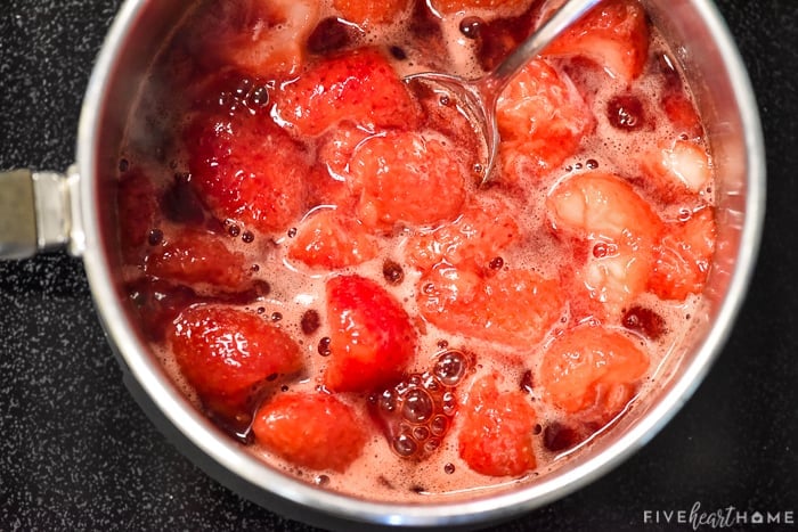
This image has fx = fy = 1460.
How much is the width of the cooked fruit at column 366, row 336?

~23 mm.

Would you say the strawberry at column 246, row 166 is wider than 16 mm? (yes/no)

Yes.

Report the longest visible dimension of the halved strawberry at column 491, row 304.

~40 mm.

